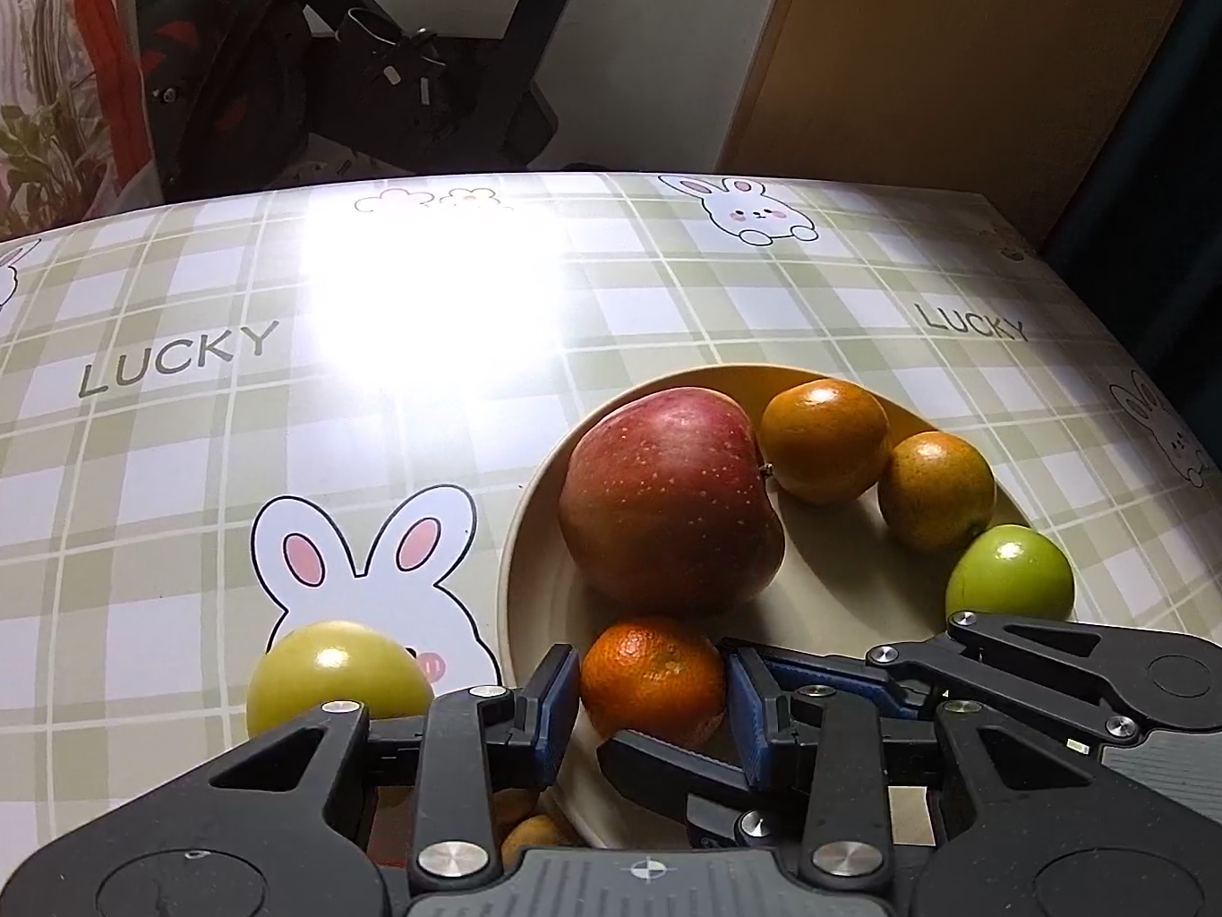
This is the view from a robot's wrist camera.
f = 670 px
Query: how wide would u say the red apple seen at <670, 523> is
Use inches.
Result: My estimate is 2.1 inches.
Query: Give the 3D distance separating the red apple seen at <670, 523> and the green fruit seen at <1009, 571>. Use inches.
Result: That's roughly 4.5 inches.
